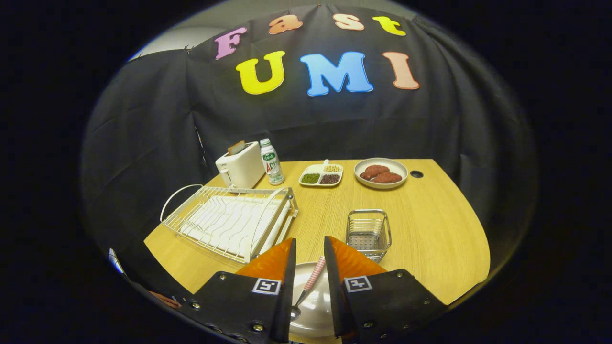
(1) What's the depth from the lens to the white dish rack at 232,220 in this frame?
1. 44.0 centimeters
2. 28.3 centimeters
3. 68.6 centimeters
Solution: 1
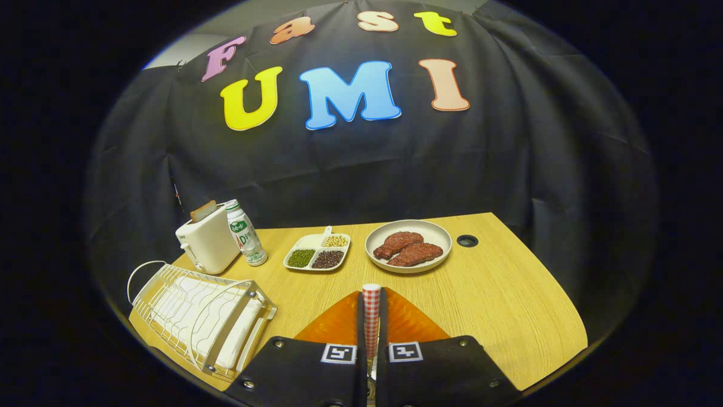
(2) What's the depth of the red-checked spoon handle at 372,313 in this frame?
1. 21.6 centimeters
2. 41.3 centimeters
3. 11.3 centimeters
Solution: 3
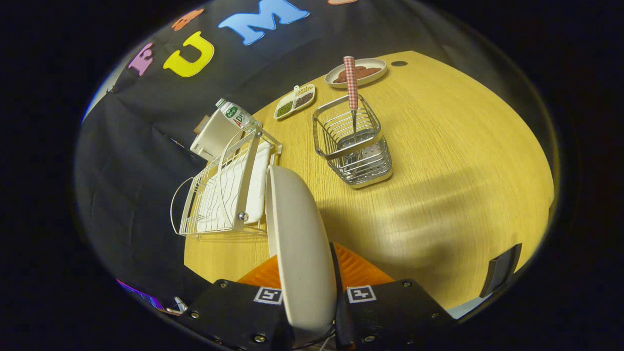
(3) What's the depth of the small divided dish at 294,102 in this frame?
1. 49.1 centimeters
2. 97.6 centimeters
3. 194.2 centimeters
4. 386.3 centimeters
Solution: 1
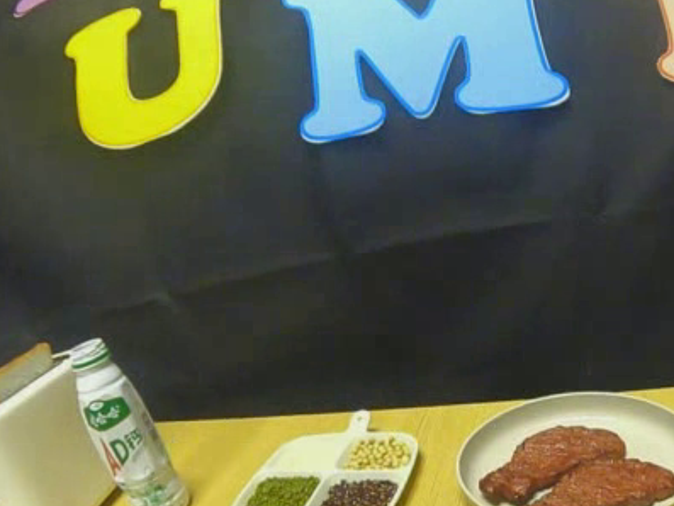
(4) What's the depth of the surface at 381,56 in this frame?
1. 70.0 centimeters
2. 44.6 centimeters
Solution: 1
